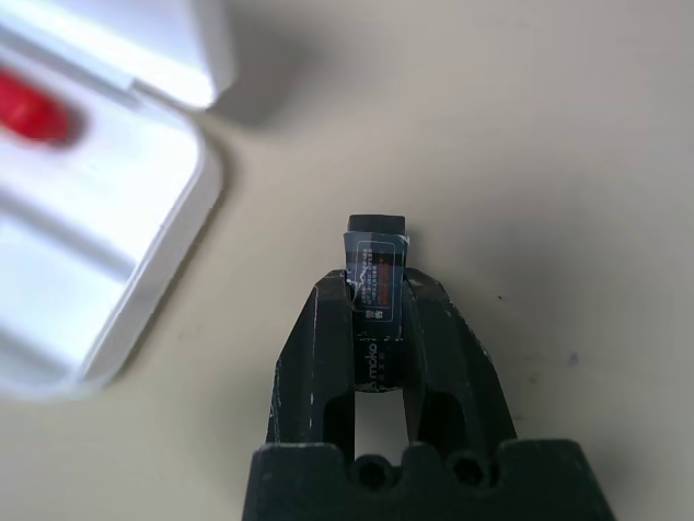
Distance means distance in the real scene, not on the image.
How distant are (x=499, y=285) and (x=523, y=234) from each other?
17 mm

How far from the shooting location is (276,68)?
14.0cm

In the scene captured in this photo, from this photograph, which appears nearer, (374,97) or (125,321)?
(125,321)

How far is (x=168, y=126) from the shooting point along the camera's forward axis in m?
0.125

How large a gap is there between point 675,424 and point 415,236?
0.282ft

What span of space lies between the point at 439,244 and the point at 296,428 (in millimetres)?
73

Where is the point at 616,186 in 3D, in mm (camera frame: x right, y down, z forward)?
(81, -22, 129)

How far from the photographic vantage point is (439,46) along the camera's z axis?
0.454ft

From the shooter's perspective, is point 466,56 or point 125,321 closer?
point 125,321

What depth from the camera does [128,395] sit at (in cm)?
11.7

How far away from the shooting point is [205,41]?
0.322 ft

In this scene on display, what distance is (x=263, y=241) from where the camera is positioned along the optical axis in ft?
0.417

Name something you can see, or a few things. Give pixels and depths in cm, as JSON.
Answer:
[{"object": "small dark grey-black block", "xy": [374, 286], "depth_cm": 10.8}]

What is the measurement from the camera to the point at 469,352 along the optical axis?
86 millimetres

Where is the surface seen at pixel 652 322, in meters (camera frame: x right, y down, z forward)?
(0.086, 0.017, 0.121)

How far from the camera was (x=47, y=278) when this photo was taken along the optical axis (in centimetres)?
11.9

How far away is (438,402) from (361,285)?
38 millimetres
